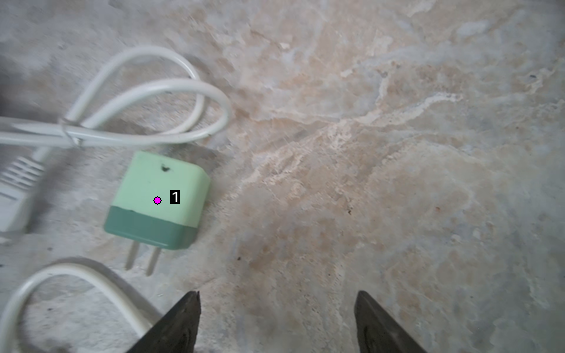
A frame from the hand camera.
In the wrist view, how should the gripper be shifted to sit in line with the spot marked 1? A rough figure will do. 6 cm left, 3 cm up.
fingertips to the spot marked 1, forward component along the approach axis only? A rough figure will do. 3 cm.
